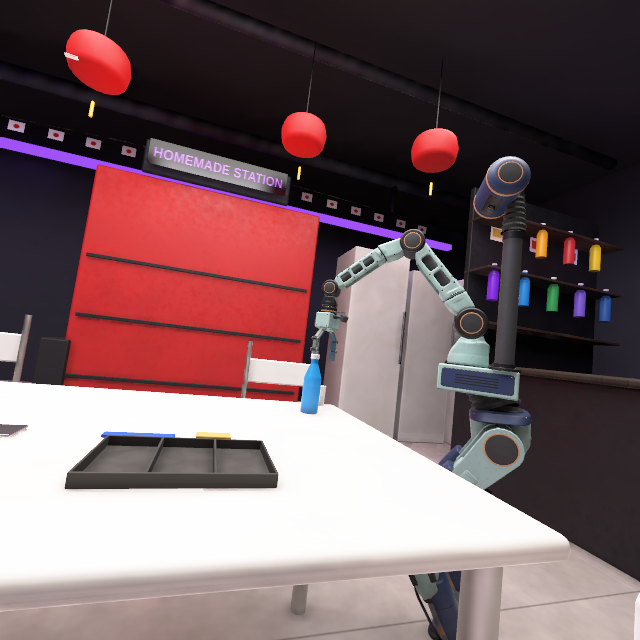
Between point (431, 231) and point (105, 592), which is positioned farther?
point (431, 231)

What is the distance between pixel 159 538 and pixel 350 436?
1.976 feet

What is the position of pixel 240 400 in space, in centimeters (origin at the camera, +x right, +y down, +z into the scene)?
(-29.0, 29.4, 125.1)

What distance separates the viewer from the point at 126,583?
311mm

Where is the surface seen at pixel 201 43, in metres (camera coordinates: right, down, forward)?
(-1.165, -2.718, 3.366)

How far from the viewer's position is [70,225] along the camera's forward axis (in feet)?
17.180

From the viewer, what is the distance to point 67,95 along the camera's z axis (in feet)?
12.176

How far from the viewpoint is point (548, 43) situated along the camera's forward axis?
9.685 feet

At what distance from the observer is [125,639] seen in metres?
1.060

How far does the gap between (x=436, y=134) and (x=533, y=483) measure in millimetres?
2554

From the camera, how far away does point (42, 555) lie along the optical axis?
0.315 metres

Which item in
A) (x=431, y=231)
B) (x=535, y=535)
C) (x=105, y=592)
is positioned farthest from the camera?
(x=431, y=231)

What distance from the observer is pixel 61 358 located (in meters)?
2.712

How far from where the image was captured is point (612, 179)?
183.77 inches

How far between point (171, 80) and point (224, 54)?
85.4 cm

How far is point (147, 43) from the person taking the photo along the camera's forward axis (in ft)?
11.289

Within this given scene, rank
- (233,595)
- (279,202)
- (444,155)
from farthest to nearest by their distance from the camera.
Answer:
(279,202) > (444,155) > (233,595)

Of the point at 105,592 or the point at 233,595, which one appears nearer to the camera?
the point at 105,592

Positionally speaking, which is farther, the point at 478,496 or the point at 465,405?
the point at 465,405

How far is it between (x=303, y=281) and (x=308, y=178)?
3.133 m

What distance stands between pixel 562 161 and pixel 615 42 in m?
1.828

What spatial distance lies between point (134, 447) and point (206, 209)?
290.5 cm

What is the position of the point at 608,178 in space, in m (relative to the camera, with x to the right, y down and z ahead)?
(3.976, -1.950, 4.720)
